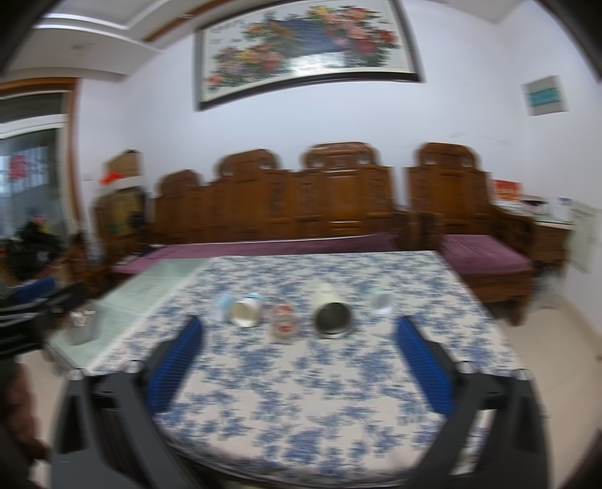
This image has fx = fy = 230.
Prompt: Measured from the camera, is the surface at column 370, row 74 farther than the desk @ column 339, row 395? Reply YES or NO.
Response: YES.

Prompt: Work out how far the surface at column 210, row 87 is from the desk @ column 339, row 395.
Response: Approximately 7.2 ft.

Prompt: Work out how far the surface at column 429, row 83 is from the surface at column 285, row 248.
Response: Approximately 5.4 ft.

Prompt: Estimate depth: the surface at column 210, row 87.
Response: Approximately 4.9 ft.

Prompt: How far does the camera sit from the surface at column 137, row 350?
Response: Approximately 1.4 ft.

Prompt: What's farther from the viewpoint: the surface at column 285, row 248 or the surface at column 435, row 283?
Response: The surface at column 285, row 248.

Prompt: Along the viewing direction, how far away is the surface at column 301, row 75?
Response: Approximately 4.4 ft.

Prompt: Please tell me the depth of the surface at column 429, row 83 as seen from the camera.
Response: Approximately 3.8 ft.

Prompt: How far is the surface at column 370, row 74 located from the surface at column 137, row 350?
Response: Approximately 6.5 ft.

